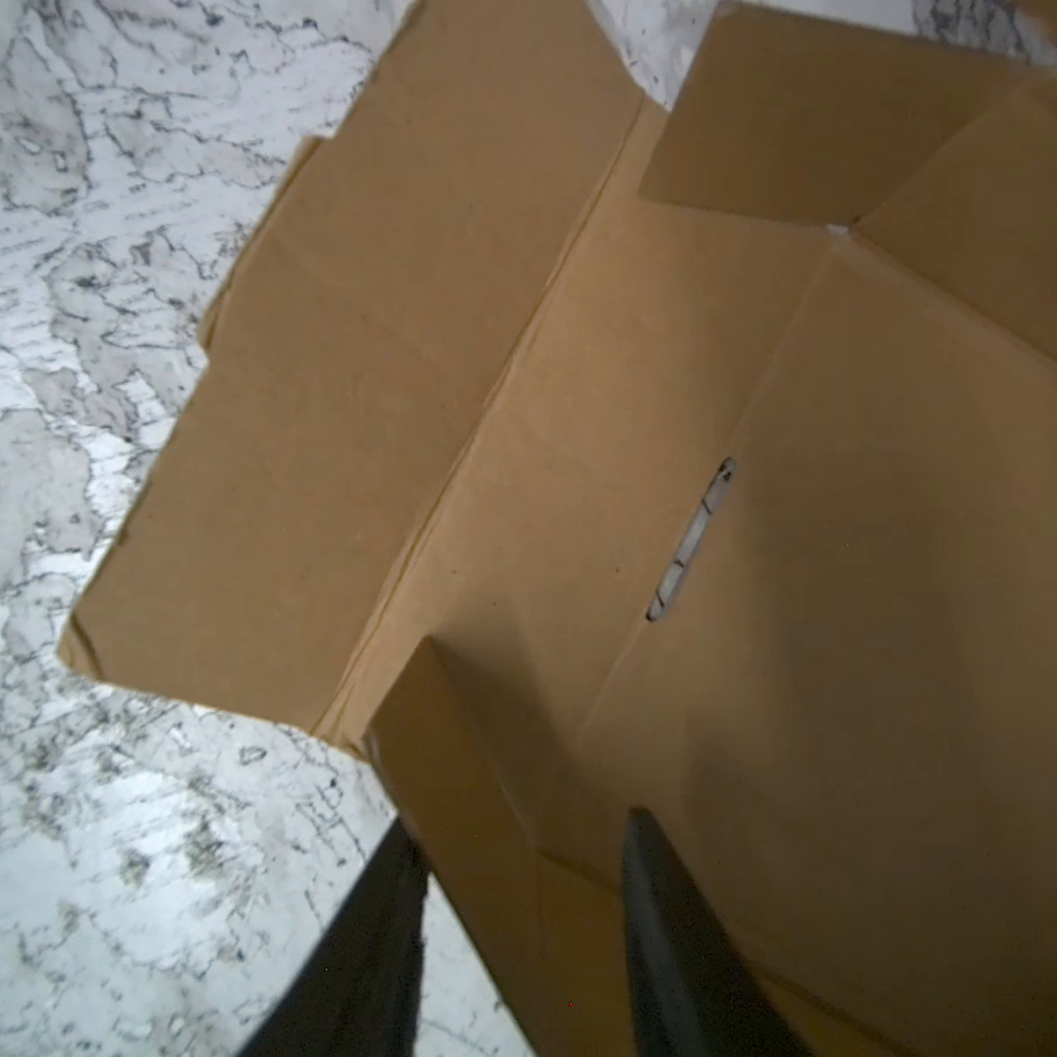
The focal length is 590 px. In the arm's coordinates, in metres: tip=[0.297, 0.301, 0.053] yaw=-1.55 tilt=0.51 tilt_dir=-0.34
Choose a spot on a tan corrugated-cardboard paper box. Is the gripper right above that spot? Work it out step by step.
Tan corrugated-cardboard paper box: pixel (997, 720)
Going straight down, the gripper lands at: (504, 760)
Error right in the image ≈ 0.118 m
Error up in the image ≈ 0.006 m
Image right, in the arm's axes = (cos(yaw), sin(yaw)) = (cos(-1.55), sin(-1.55)) = (0.021, -1.000)
Image up, in the arm's axes = (-sin(yaw), cos(yaw)) = (1.000, 0.021)
Move = error right × image right + error up × image up = 0.118 × (0.021, -1.000) + 0.006 × (1.000, 0.021) = (0.008, -0.118) m
Goal = tip + move = (0.297, 0.301) + (0.008, -0.118) = (0.305, 0.183) m
Length of the move = √(0.008² + (-0.118)²) = 0.118 m
Lined up (within 0.02 m)? 0.118 ≥ 0.02, so no
